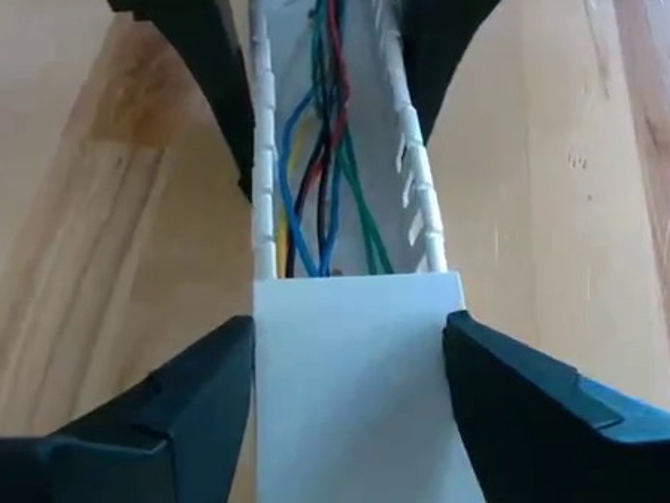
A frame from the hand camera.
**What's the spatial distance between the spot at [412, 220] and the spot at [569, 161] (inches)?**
3.8 inches

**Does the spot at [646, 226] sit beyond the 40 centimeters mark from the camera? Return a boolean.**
false

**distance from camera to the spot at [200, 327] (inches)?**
6.1 inches

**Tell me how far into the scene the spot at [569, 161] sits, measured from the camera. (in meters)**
0.191 meters

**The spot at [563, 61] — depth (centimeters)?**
21.0 centimeters

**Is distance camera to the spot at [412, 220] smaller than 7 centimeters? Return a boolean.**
false

